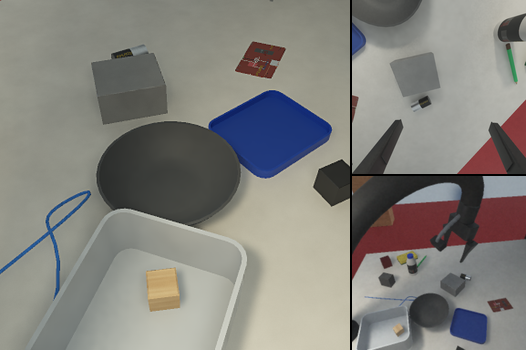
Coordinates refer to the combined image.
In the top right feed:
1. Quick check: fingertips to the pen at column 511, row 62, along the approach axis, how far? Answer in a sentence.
I'd say 20.4 cm.
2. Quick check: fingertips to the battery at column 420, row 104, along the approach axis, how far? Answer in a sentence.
I'd say 12.0 cm.
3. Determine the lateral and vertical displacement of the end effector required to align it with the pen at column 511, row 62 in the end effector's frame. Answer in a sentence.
Move the gripper 18.3 cm right and 1.7 cm up.
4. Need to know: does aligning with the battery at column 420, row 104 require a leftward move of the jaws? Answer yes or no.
Yes.
